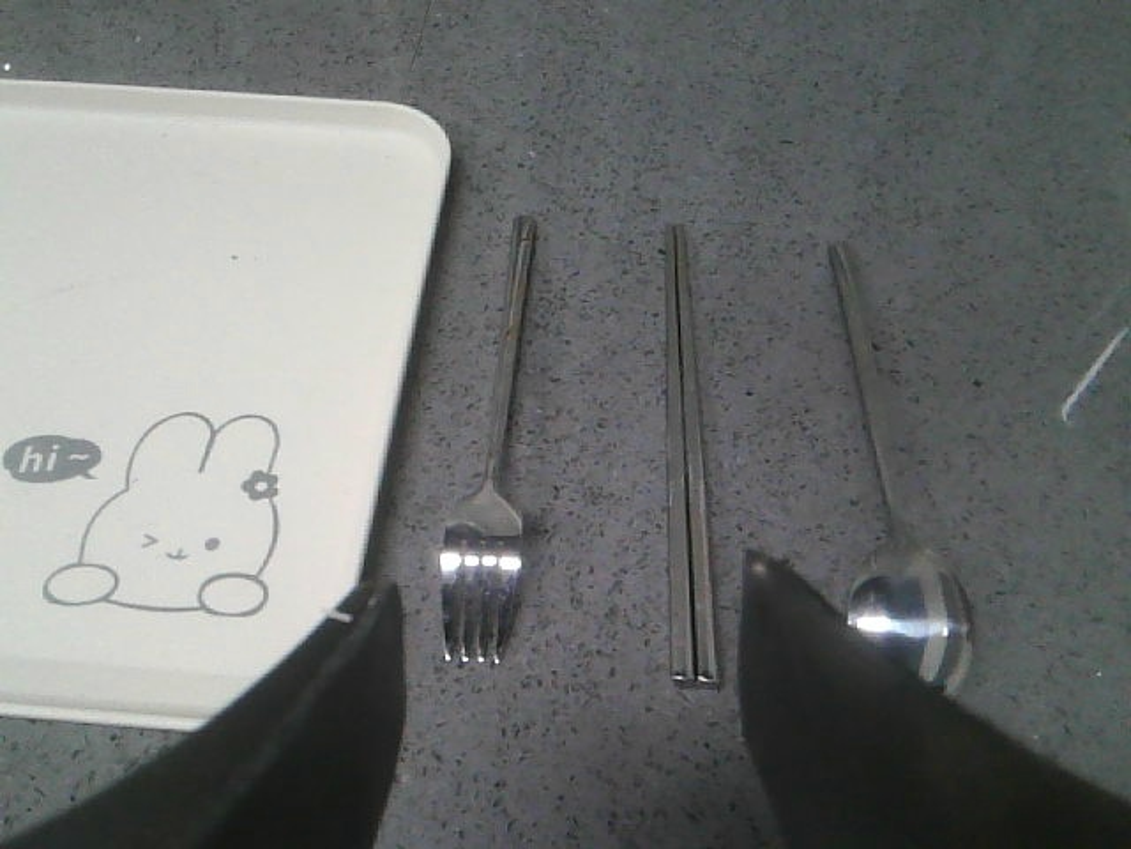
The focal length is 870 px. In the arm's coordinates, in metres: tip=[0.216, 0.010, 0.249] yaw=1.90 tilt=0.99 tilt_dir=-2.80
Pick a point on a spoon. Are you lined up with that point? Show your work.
Spoon: at (909, 602)
Where the gripper would land if lowered straight down: (599, 845)
Offset right in the picture: about 0.098 m
Offset up in the picture: about 0.066 m
Picture right, in the arm's axes = (cos(yaw), sin(yaw)) = (cos(1.90), sin(1.90)) = (-0.323, 0.946)
Picture up, in the arm's axes = (-sin(yaw), cos(yaw)) = (-0.946, -0.323)
Move = offset right * picture right + offset up * picture up = 0.098 * (-0.323, 0.946) + 0.066 * (-0.946, -0.323) = (-0.094, 0.071) m
Target = tip + move = (0.216, 0.010) + (-0.094, 0.071) = (0.122, 0.081) m
Length of the move = sqrt((-0.094)^2 + 0.071^2) = 0.118 m
Lined up (within 0.02 m)? 0.118 >= 0.02, so no
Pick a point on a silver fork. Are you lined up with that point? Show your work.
Silver fork: at (481, 558)
Where the gripper would land if lowered straight down: (599, 845)
Offset right in the picture: about -0.033 m
Offset up in the picture: about 0.080 m
Picture right, in the arm's axes = (cos(yaw), sin(yaw)) = (cos(1.90), sin(1.90)) = (-0.323, 0.946)
Picture up, in the arm's axes = (-sin(yaw), cos(yaw)) = (-0.946, -0.323)
Move = offset right * picture right + offset up * picture up = -0.033 * (-0.323, 0.946) + 0.080 * (-0.946, -0.323) = (-0.065, -0.057) m
Target = tip + move = (0.216, 0.010) + (-0.065, -0.057) = (0.151, -0.047) m
Length of the move = sqrt((-0.065)^2 + (-0.057)^2) = 0.086 m
Lined up (within 0.02 m)? 0.086 >= 0.02, so no
